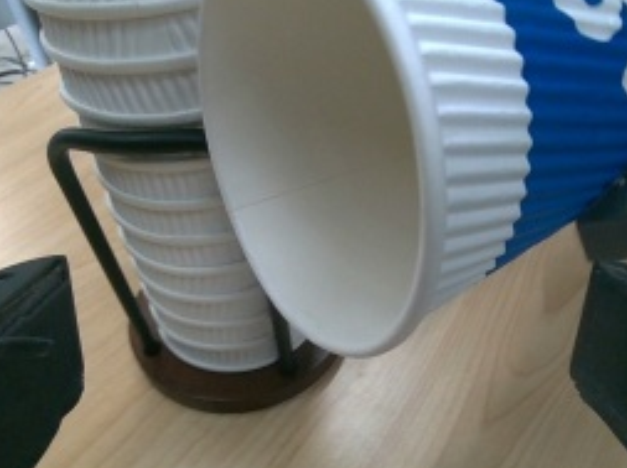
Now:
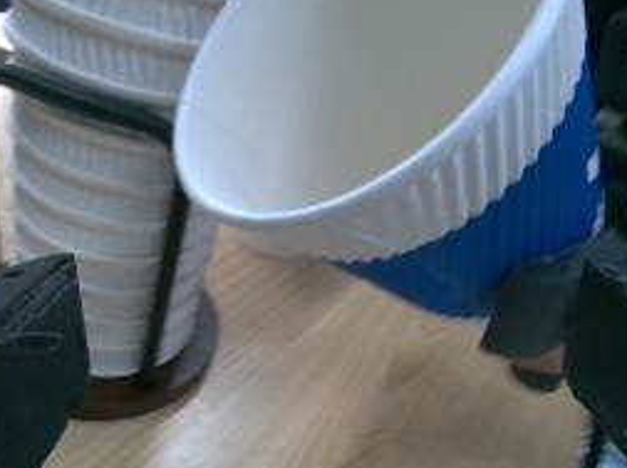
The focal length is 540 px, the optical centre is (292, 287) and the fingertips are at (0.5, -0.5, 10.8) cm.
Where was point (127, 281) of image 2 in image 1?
[238, 284]
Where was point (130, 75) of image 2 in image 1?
[168, 102]
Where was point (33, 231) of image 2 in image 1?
[147, 262]
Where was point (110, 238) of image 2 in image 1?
[209, 251]
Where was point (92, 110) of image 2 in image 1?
[147, 146]
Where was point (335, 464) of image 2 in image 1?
[498, 409]
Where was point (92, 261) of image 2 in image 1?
[201, 275]
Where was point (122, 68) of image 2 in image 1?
[160, 98]
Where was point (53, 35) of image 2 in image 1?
[96, 91]
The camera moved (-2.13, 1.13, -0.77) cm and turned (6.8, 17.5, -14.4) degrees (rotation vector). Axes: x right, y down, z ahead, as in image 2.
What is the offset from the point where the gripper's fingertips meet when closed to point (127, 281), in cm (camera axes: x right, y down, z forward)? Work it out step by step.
Match in image 1: (238, 284)
Lens distortion: small
With the camera's turn undone = (238, 284) rotated by (-6.8, -17.5, 14.4) degrees = (56, 314)
Disparity in x = 56 - 127 = -71 px
Pixels from centre = 56 - 292 = -236 px
Depth = (focal length * move right - pixels from centre * move ahead) / disparity = (540 * (-2.13) - (-236) * (-0.77)) / (-71) = (-1150.2 - 181.72) / (-71) = -1331.92 / (-71) = 18.8 cm
Right of the camera = (x - centre x) * depth / focal length = (127 - 292) * 18.8 / 540 = -5.7 cm
Down from the camera = (y - centre y) * depth / focal length = (281 - 287) * 18.8 / 540 = -0.2 cm
From the fingertips = (right, down, depth) - fingertips = (-5.7, -0.2, 18.8) - (0.5, -0.5, 10.8) = (-6.2, 0.3, 8.0) cm
Between the fingers? no
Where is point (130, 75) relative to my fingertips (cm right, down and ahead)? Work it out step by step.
Match in image 1: (168, 102)
Lens distortion: small
With the camera's turn undone = (168, 102) rotated by (-6.8, -17.5, 14.4) degrees = (34, 107)
Disparity in x = 34 - 130 = -96 px
Pixels from centre = 34 - 292 = -258 px
Depth = (focal length * move right - pixels from centre * move ahead) / disparity = (540 * (-2.13) - (-258) * (-0.77)) / (-96) = (-1150.2 - 198.66) / (-96) = -1348.86 / (-96) = 14.1 cm
Right of the camera = (x - centre x) * depth / focal length = (130 - 292) * 14.1 / 540 = -4.2 cm
Down from the camera = (y - centre y) * depth / focal length = (75 - 287) * 14.1 / 540 = -5.5 cm
From the fingertips = (right, down, depth) - fingertips = (-4.2, -5.5, 14.1) - (0.5, -0.5, 10.8) = (-4.7, -5.0, 3.3) cm
Between the fingers? no
